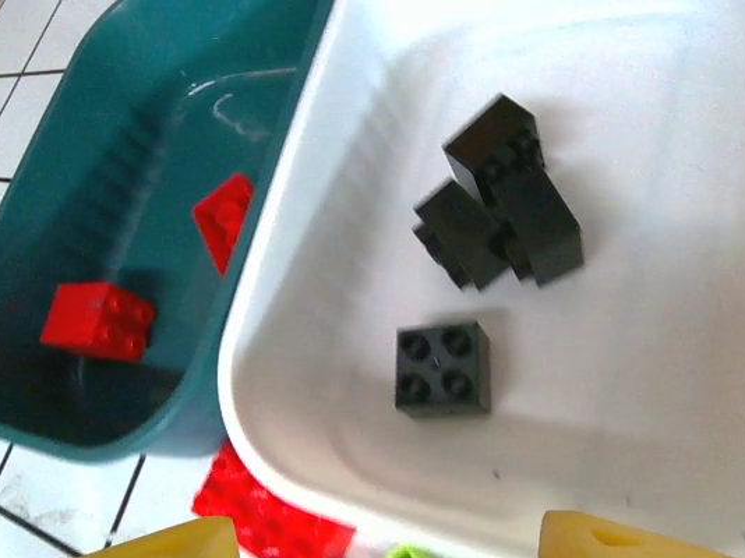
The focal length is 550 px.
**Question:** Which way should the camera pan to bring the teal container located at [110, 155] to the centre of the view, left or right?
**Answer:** Left.

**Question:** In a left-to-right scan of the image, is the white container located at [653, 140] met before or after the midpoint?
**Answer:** After.

